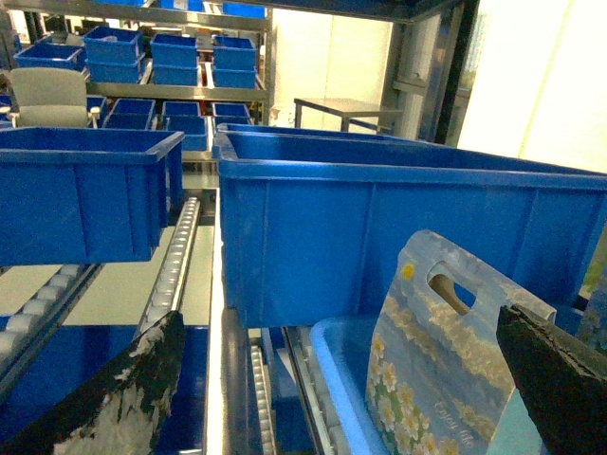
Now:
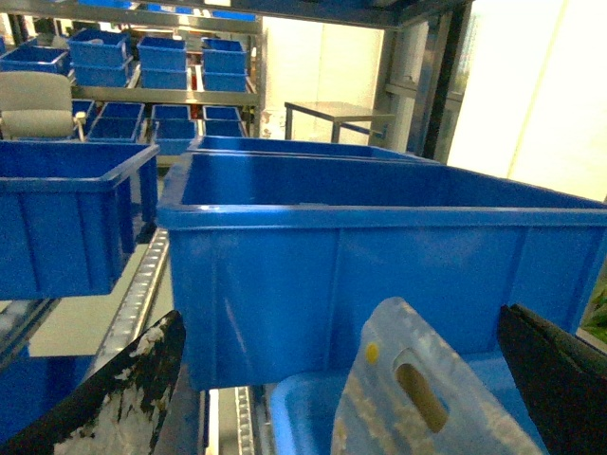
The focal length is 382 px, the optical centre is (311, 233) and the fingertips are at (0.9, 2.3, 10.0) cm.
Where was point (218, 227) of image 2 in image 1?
[271, 178]
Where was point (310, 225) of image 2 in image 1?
[349, 178]
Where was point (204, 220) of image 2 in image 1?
[259, 171]
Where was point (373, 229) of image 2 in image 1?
[400, 185]
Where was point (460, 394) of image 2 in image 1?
[485, 282]
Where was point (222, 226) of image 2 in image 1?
[274, 176]
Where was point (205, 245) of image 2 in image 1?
[258, 194]
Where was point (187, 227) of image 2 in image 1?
[244, 177]
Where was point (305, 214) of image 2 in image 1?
[345, 169]
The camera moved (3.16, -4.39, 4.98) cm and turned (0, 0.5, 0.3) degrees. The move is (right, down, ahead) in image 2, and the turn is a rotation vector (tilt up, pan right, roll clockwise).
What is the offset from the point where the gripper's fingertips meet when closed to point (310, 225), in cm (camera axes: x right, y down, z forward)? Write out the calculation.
Same point in image 1: (349, 178)
Lens distortion: small
Without the rotation = (349, 178) rotated by (0, -0.5, -0.3) degrees = (345, 178)
Shift in y = 178 - 225 = -47 px
Pixels from centre = 178 - 233 = -55 px
Depth = (focal length · move down - pixels from centre · move ahead) / shift = (382 · (-4.39) - (-55) · 4.98) / (-47) = (-1676.98 - (-273.9)) / (-47) = -1403.08 / (-47) = 29.9 cm
Right of the camera = (x - centre x) · depth / focal length = (310 - 311) · 29.9 / 382 = -0.1 cm
Down from the camera = (y - centre y) · depth / focal length = (225 - 233) · 29.9 / 382 = -0.6 cm
From the fingertips = (right, down, depth) - fingertips = (-0.1, -0.6, 29.9) - (0.9, 2.3, 10.0) = (-1.0, -2.9, 19.9) cm
Is that point where the fingertips would close? no
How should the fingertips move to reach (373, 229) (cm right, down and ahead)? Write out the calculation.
Same point in image 1: (400, 185)
Lens distortion: small
Without the rotation = (400, 185) rotated by (0, -0.5, -0.3) degrees = (396, 185)
Shift in y = 185 - 229 = -44 px
Pixels from centre = 185 - 233 = -48 px
Depth = (focal length · move down - pixels from centre · move ahead) / shift = (382 · (-4.39) - (-48) · 4.98) / (-44) = (-1676.98 - (-239.04)) / (-44) = -1437.94 / (-44) = 32.7 cm
Right of the camera = (x - centre x) · depth / focal length = (373 - 311) · 32.7 / 382 = 5.3 cm
Down from the camera = (y - centre y) · depth / focal length = (229 - 233) · 32.7 / 382 = -0.3 cm
From the fingertips = (right, down, depth) - fingertips = (5.3, -0.3, 32.7) - (0.9, 2.3, 10.0) = (4.4, -2.6, 22.7) cm
Is that point where the fingertips would close? no
